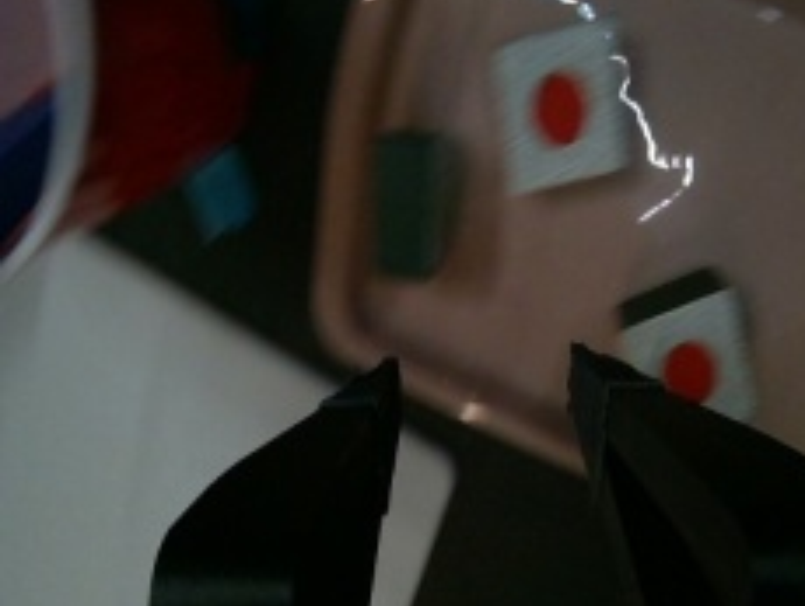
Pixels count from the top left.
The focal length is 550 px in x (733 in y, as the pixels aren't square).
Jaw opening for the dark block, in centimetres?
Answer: 3.6
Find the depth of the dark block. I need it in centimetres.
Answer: 22.9
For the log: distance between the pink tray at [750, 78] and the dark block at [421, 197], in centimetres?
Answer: 13.0
